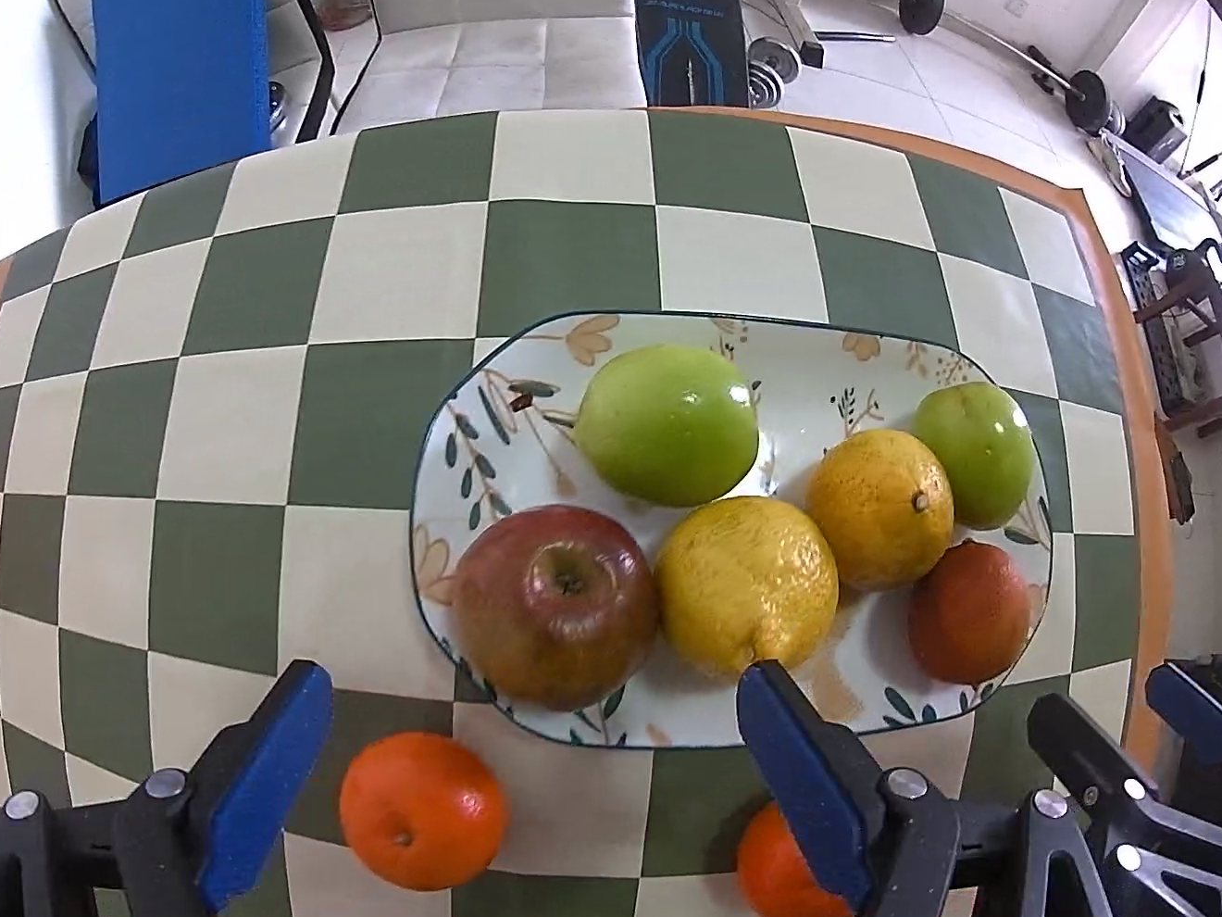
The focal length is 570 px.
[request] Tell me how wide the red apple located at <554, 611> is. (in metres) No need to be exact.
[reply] 0.06 m.
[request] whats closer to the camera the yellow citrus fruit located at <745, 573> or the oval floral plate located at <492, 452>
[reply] The yellow citrus fruit.
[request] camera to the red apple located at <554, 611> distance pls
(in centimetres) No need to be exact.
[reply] 15 cm.
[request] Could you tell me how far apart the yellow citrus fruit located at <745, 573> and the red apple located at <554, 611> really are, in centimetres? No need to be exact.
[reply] 5 cm.
